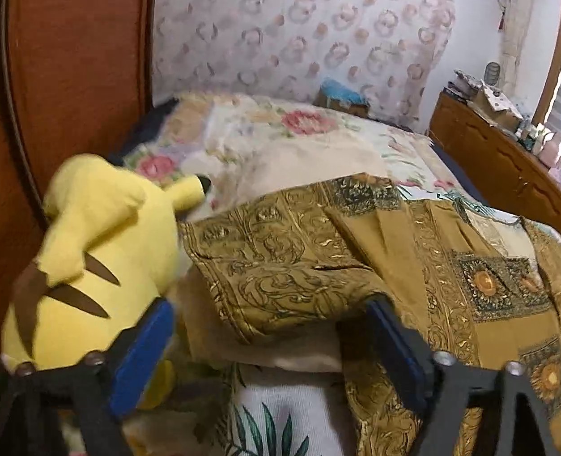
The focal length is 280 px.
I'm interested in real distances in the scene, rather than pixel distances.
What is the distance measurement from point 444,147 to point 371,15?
1.164 m

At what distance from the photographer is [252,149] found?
0.876 m

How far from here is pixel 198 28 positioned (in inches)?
56.94

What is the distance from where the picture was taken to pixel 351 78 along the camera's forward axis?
1.767 metres

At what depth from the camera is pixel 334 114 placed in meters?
1.297

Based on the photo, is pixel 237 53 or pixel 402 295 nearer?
pixel 402 295

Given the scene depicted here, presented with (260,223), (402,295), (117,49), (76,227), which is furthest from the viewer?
(117,49)

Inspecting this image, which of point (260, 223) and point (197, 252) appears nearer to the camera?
point (197, 252)

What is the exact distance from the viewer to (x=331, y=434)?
0.119 meters

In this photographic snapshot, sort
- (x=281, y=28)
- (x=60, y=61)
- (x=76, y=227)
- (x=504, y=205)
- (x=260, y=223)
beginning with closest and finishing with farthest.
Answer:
(x=260, y=223) → (x=76, y=227) → (x=60, y=61) → (x=504, y=205) → (x=281, y=28)

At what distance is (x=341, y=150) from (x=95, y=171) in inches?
12.18

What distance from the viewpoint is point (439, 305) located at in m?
0.186

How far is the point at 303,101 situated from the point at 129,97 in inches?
54.32

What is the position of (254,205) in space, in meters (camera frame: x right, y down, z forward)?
(-0.021, -0.019, 0.226)

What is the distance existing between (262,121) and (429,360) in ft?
3.656

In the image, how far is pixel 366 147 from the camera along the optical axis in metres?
0.310

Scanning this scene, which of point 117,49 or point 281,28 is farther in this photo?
point 281,28

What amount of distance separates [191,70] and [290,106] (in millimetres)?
935

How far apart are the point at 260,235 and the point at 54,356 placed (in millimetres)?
228

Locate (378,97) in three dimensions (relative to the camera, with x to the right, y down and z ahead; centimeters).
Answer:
(76.1, -99.8, 186.0)

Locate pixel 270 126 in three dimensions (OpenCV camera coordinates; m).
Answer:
(-0.038, -0.402, 1.044)

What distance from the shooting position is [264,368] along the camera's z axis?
0.485 feet

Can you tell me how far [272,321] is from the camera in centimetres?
12.2
